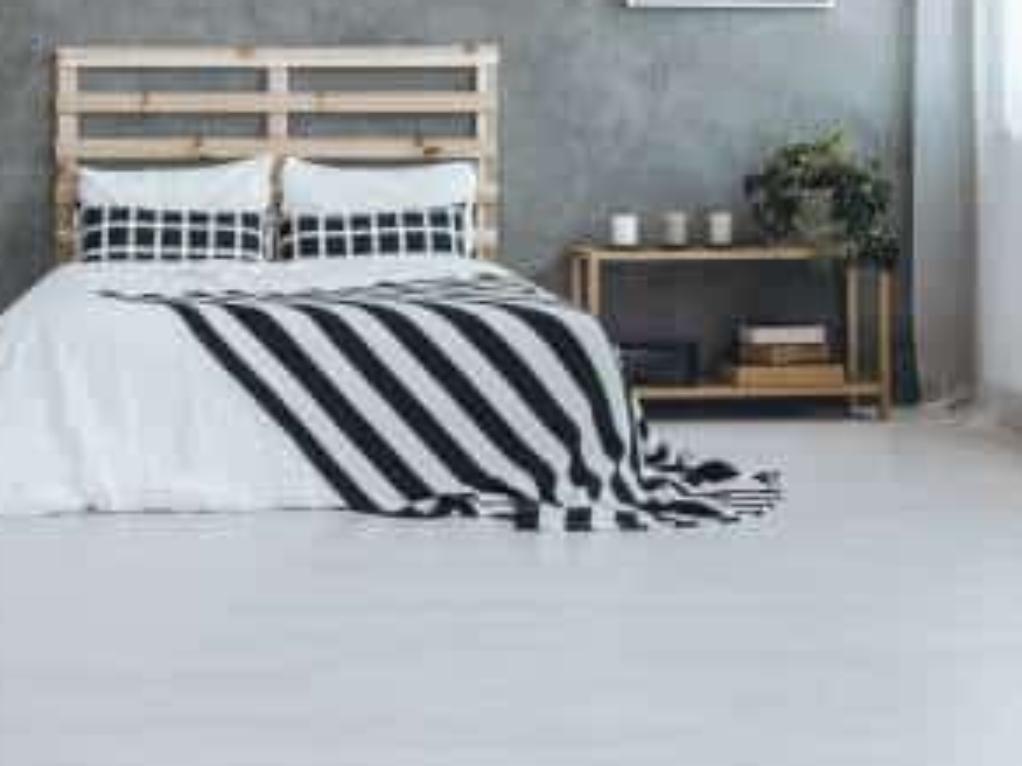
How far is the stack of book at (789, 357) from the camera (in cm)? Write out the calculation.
Edges: (733, 371), (846, 374)
Real size ≈ 37.8 cm
Size in pixels = sqrt((846 - 733)^2 + (374 - 371)^2) = 113 px
Focal length ≈ 2110 px
Distance from the camera = focal length * real size / size in pixels = 2110 * 37.8 / 113 = 705.8 cm
